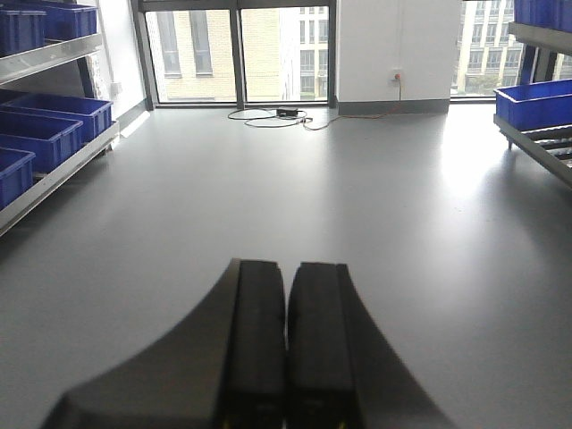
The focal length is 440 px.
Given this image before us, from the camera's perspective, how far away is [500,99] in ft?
8.943

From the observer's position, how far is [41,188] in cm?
204.7

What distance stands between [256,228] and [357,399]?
196.2cm

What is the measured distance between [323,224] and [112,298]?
95.1 centimetres

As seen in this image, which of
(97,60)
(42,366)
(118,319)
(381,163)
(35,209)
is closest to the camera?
(42,366)

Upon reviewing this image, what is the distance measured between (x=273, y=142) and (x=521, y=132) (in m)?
1.543

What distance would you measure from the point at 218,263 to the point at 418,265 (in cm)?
78.6

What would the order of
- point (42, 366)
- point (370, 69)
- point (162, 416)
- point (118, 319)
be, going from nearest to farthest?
point (162, 416)
point (42, 366)
point (118, 319)
point (370, 69)

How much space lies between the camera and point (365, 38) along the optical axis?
354.7 cm

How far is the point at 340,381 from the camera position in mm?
85

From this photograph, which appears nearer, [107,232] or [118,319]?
[118,319]

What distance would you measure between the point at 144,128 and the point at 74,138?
126.4 cm

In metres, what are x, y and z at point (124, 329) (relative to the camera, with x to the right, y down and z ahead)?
(-0.496, 0.437, 1.452)

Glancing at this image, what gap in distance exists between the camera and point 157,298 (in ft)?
5.206

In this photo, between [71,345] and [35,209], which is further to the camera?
[35,209]

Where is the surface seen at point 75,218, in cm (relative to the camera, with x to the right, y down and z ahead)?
(-99.2, 11.3, 219.3)

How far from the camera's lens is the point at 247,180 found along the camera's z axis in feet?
8.333

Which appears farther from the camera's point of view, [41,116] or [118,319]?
[41,116]

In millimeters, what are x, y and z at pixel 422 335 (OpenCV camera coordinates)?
(448, 431, 1368)

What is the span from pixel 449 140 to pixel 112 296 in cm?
238.8

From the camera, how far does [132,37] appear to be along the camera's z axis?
3948 mm

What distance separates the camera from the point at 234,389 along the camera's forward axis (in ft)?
0.273

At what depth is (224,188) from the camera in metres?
2.472
